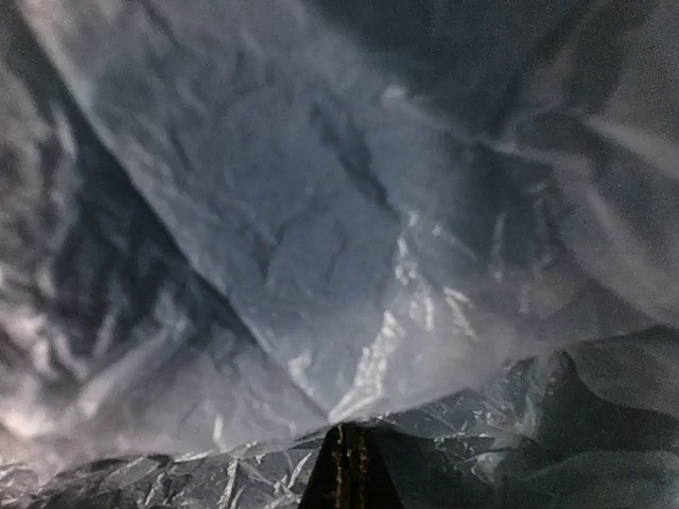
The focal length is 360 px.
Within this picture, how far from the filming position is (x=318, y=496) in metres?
0.06

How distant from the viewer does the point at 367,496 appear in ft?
0.20
